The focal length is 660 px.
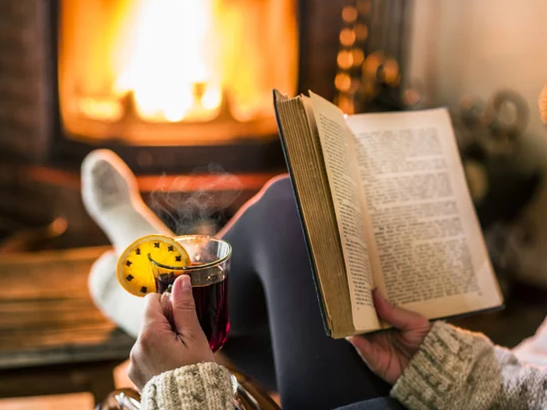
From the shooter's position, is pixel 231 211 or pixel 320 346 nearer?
pixel 320 346

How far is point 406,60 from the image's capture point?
2.40 m

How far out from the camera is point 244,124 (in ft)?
7.19

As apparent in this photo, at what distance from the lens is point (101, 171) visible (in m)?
1.22

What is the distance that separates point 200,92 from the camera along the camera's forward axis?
217 cm

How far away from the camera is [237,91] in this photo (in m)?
2.24

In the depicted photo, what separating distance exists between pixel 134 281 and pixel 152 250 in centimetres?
5

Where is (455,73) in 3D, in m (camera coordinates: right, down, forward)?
(0.64, -0.46, 2.32)

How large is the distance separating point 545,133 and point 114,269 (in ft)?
4.79

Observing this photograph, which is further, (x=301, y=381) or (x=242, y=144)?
(x=242, y=144)

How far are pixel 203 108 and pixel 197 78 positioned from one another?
4.0 inches

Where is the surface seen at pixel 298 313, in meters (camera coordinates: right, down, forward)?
(0.03, 0.13, 0.78)

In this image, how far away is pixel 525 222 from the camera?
6.89ft

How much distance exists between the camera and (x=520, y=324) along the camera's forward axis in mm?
1892

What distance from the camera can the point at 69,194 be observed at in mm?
2044

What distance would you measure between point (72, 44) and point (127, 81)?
206mm

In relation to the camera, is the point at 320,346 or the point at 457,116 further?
the point at 457,116

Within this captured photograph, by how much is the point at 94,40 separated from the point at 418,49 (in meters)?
1.13

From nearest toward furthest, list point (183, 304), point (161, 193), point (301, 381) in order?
point (183, 304), point (301, 381), point (161, 193)

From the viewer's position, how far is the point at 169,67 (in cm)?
217

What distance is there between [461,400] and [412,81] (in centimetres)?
185

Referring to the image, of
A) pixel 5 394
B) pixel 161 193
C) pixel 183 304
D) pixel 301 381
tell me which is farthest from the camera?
pixel 161 193

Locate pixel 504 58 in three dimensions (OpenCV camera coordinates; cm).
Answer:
(74, -47, 213)
